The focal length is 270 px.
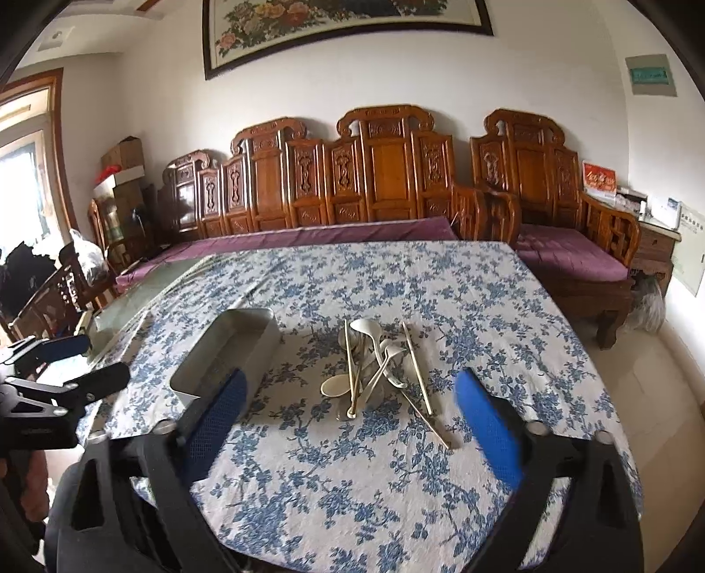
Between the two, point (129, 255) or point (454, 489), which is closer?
point (454, 489)

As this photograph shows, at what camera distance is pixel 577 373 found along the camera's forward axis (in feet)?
0.990

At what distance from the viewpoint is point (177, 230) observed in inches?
66.78

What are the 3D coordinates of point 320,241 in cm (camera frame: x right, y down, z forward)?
(-13.8, -25.7, 122.7)

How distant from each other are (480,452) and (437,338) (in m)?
0.210

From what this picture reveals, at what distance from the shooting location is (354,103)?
1.225 meters

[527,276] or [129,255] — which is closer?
[527,276]

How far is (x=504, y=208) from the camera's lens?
33.14 inches

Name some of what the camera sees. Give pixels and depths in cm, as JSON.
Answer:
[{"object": "tin", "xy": [229, 352], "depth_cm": 45.0}]

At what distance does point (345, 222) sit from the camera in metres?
1.449

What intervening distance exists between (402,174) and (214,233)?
124.8 centimetres

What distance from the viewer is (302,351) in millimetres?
442

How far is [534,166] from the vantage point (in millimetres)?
1103

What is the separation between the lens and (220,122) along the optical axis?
1.371 meters

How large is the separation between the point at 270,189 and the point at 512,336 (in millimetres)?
1484

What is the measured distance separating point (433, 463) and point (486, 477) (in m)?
0.065

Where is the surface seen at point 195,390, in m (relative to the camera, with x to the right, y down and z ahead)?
(-0.254, 0.153, 0.375)

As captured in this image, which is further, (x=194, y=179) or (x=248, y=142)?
(x=194, y=179)
